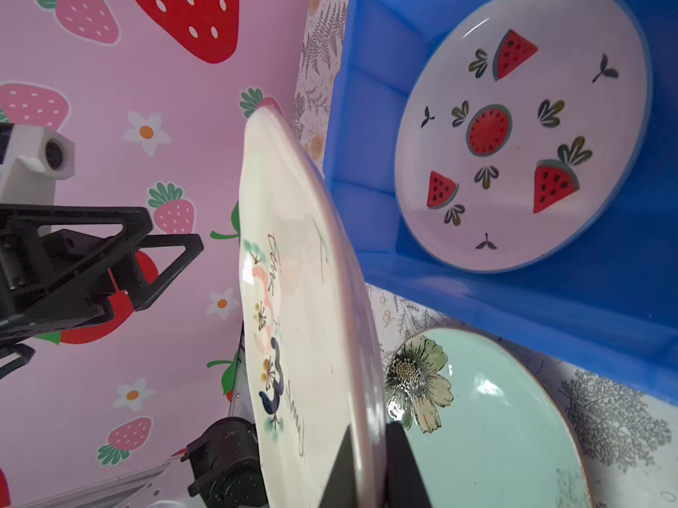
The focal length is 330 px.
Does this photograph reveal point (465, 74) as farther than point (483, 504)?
Yes

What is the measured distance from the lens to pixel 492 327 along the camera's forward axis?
164 mm

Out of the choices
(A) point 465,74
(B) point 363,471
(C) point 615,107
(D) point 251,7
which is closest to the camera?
(B) point 363,471

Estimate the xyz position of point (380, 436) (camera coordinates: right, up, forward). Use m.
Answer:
(0.010, -0.039, 0.074)

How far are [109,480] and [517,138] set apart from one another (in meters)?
0.858

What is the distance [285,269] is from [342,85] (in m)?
0.199

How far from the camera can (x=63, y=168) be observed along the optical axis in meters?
0.287

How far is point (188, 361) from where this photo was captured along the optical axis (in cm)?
69.4

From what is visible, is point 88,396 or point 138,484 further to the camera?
point 138,484

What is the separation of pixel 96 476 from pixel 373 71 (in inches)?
31.43

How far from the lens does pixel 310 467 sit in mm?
160

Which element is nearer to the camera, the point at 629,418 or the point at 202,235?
the point at 629,418

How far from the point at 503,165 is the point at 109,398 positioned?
0.725 metres

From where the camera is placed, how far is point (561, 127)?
21.2 centimetres

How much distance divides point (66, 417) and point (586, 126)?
31.81 inches

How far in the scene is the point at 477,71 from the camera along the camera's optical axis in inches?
10.65

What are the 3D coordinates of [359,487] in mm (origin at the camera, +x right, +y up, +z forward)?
(5, -46, 68)

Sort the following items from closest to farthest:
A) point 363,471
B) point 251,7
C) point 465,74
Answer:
point 363,471 < point 465,74 < point 251,7

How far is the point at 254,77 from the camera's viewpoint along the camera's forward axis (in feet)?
2.060

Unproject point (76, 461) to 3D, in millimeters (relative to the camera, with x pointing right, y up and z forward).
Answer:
(-454, -341, 630)

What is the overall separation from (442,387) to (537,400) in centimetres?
9.1

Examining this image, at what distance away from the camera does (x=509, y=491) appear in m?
0.235

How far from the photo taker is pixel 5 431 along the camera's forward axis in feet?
1.855
